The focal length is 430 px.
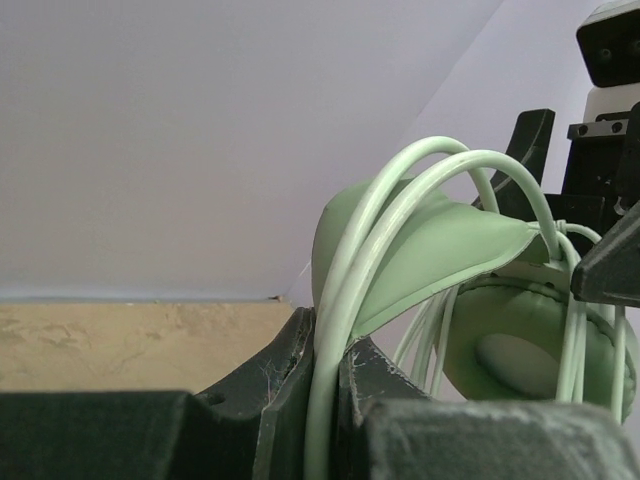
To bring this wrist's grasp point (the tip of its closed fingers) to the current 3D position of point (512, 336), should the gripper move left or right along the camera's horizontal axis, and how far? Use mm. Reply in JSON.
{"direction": "right", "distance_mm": 83}

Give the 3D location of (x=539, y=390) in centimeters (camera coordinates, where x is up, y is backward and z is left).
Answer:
(-7.1, -19.3, -10.4)

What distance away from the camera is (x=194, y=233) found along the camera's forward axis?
70.9 cm

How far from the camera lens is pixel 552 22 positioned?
31.17 inches

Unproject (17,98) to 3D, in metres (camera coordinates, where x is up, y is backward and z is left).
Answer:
(0.135, -0.430, 0.287)

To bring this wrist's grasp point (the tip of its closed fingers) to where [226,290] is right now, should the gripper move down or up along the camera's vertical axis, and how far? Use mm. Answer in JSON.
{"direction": "down", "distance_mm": 75}

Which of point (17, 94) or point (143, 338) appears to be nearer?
point (17, 94)

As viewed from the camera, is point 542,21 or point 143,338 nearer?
point 143,338

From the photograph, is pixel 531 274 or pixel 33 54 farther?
pixel 33 54

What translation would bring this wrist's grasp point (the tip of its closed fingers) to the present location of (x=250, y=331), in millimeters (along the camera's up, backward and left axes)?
(-144, -663, 131)

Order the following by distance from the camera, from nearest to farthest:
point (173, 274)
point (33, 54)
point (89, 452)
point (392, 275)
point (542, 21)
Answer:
point (89, 452) → point (392, 275) → point (33, 54) → point (173, 274) → point (542, 21)

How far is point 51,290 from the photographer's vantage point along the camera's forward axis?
59.8cm

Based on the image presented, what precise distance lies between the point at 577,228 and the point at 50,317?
1.944ft

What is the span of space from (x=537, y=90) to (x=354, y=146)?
0.367m

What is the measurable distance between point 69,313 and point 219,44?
0.393 meters

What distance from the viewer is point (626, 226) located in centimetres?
15.9

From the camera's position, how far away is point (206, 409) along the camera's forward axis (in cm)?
4.1

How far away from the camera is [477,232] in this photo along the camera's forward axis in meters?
0.134

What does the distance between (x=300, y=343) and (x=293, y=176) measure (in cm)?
68.9

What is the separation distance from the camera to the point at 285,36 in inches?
22.65

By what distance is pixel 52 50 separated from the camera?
42.3cm

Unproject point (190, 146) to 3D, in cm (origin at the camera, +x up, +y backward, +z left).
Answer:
(12.6, -59.4, 17.3)

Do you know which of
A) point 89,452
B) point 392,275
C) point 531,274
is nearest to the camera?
point 89,452

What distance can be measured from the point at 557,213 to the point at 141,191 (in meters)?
0.515

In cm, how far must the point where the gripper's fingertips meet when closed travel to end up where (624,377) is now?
13.5

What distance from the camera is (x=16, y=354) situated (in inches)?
19.16

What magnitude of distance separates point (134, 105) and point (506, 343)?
1.570 ft
